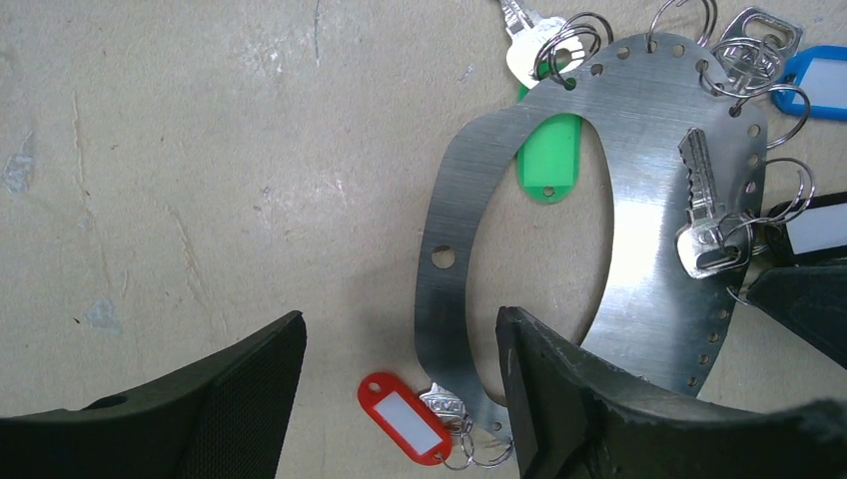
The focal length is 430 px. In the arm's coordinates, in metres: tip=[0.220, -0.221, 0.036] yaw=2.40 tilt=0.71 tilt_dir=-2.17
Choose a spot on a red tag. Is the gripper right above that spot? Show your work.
Red tag: pixel (410, 423)
Spot straight below the gripper: (416, 295)
Gap right in the image ≈ -0.003 m
Gap up in the image ≈ -0.057 m
Image right, in the arm's axes = (cos(yaw), sin(yaw)) = (cos(2.40), sin(2.40)) = (-0.737, 0.675)
Image up, in the arm's axes = (-sin(yaw), cos(yaw)) = (-0.675, -0.737)
Move = gap right × image right + gap up × image up = -0.003 × (-0.737, 0.675) + (-0.057) × (-0.675, -0.737) = (0.041, 0.040) m
Goal = tip + move = (0.220, -0.221) + (0.041, 0.040) = (0.261, -0.181) m
Length of the move = √(0.041² + 0.040²) = 0.057 m
Lined up (within 0.02 m)? 0.057 ≥ 0.02, so no
